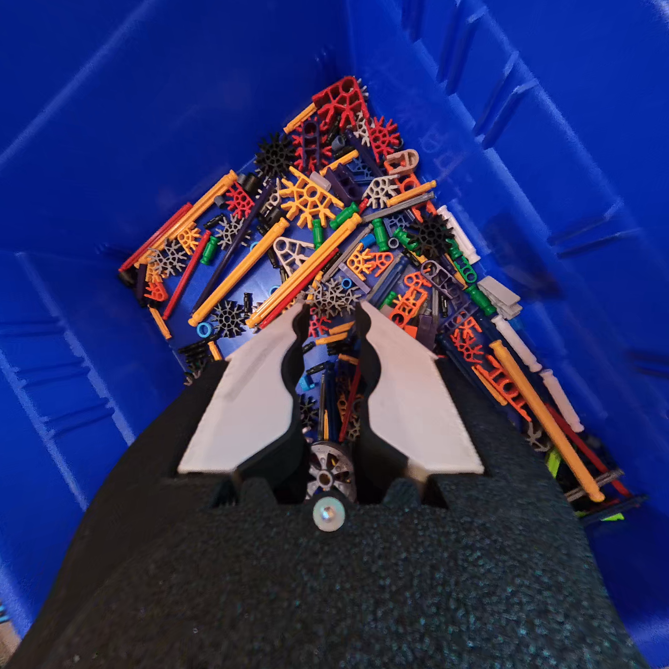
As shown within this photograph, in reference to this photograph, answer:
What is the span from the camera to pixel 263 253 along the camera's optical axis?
6.38 inches

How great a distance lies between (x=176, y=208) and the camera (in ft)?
0.548

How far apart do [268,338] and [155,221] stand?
0.123 metres

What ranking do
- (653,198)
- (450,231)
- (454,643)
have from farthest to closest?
1. (450,231)
2. (653,198)
3. (454,643)

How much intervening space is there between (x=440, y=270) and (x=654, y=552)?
0.489 ft

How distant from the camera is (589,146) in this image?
0.070 m

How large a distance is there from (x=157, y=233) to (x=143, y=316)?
0.173 feet

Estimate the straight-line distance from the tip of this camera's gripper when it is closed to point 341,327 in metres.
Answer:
0.013

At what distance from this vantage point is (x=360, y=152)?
0.481 feet

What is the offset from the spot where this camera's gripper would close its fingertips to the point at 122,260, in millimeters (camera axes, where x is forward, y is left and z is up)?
(27, 135, 32)

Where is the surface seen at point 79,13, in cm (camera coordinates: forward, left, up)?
(8.5, 7.7, 9.7)

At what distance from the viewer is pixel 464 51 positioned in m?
0.083

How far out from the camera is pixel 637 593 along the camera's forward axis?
11.0cm

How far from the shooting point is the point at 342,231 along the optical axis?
14.7cm

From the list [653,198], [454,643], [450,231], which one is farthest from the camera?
[450,231]

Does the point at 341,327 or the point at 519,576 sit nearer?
the point at 519,576

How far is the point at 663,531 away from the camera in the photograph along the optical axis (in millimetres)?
121

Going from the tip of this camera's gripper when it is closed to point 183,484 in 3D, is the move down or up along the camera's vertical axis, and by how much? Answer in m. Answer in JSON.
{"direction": "down", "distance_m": 0.047}

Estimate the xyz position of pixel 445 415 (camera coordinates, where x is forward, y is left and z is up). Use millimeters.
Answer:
(75, -30, -22)

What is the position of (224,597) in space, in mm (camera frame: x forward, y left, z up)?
(42, 16, -39)

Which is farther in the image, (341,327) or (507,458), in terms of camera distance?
(341,327)

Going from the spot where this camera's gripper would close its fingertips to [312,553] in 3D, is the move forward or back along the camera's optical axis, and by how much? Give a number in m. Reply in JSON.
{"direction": "back", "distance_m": 0.105}

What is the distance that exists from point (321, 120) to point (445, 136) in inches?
2.85

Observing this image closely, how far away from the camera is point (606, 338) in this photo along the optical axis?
0.099 m

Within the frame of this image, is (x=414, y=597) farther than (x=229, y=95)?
No

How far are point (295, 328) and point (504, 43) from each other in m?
0.102

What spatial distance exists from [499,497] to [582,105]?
0.299ft
